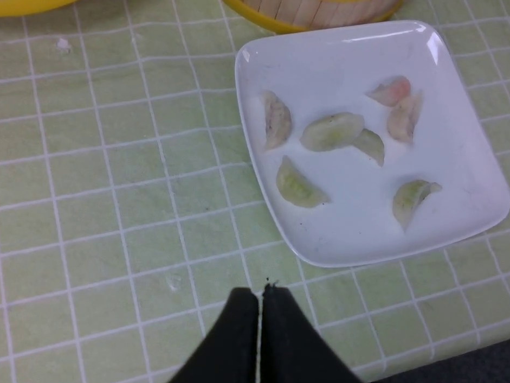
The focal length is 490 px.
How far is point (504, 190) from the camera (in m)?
0.466
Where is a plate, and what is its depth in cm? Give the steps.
Location: (320, 66)
Edge pixels: (341, 28), (401, 256)
Size in the image = √((401 − 341)² + (256 − 28)²) = 236 px
Actual size ≈ 23.5 cm
Depth = focal length × actual size ÷ size in the image = 490 × 23.5 ÷ 236 = 48.8 cm
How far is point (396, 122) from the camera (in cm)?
47.3
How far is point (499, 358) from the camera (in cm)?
117.7
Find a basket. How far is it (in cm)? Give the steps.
Location: (284, 17)
Edge pixels: (243, 16), (390, 16)
Size in the image = 390 − 243 = 147 px
Actual size ≈ 15.6 cm
Depth = focal length × actual size ÷ size in the image = 490 × 15.6 ÷ 147 = 52.0 cm
